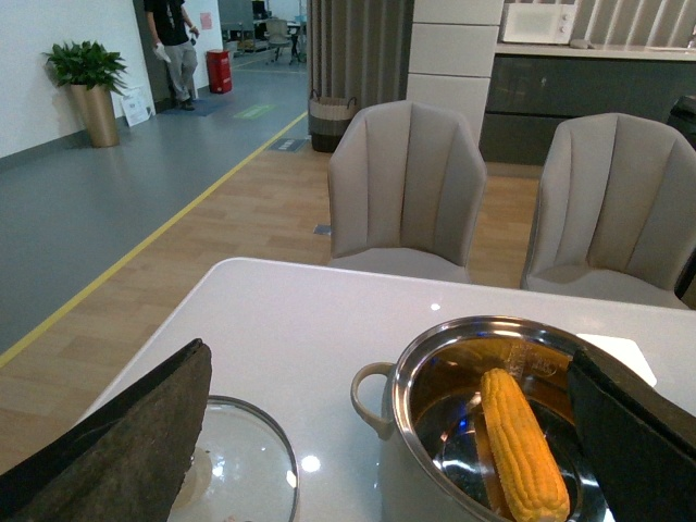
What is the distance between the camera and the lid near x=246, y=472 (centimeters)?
~46.2 centimetres
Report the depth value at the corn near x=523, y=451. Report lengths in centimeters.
~37.6 centimetres
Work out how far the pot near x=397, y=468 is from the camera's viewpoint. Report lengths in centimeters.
~35.6 centimetres
